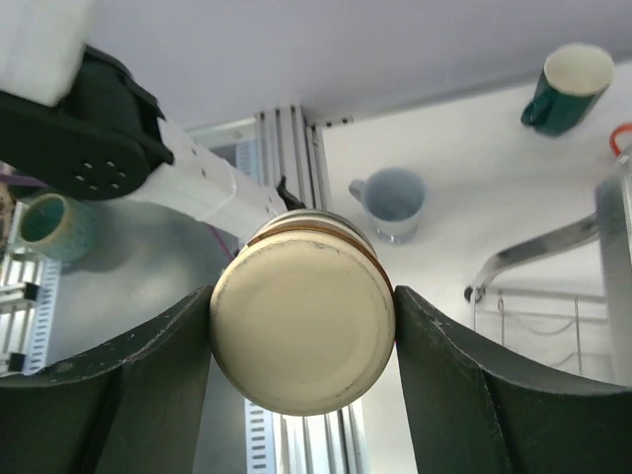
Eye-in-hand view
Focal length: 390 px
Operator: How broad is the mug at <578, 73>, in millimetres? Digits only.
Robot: 79
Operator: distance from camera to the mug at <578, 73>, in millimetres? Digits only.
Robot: 545
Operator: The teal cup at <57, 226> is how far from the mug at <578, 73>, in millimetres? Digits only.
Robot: 854
